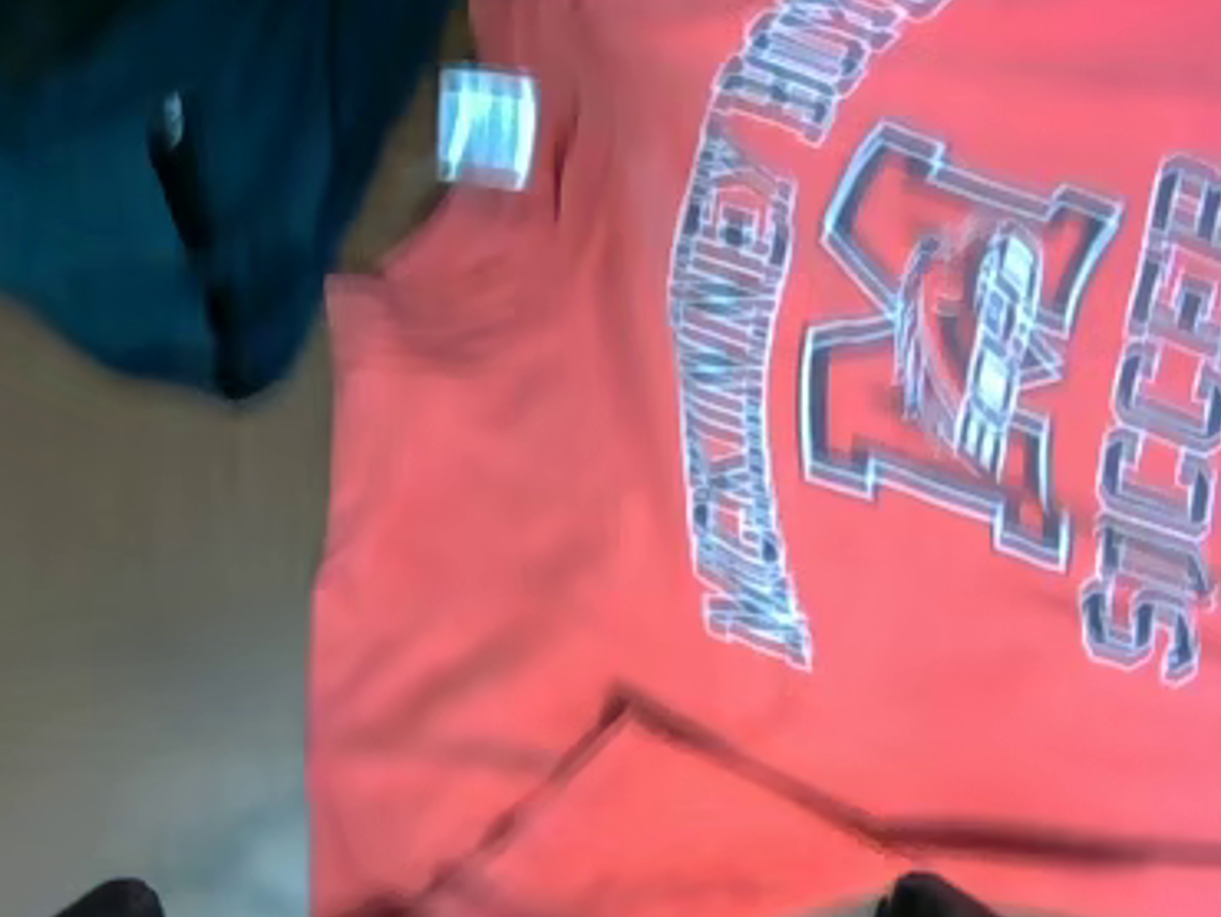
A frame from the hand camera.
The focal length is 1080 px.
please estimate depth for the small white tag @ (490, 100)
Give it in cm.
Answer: 40.1 centimetres
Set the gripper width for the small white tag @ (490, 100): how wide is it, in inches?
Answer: 1.4 inches
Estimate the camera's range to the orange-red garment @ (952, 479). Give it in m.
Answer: 0.409 metres
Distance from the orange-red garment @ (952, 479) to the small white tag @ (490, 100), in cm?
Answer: 22.6 centimetres
